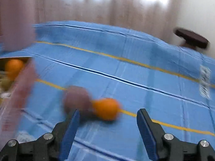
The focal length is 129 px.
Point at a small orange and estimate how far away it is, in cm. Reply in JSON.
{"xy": [107, 108], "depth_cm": 18.5}
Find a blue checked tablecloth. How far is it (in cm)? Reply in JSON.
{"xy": [148, 68], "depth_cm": 31.8}
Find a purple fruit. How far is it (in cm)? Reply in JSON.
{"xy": [77, 100], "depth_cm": 16.8}
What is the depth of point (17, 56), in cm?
33.6
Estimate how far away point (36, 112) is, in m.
0.189
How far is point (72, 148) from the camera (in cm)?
15.0
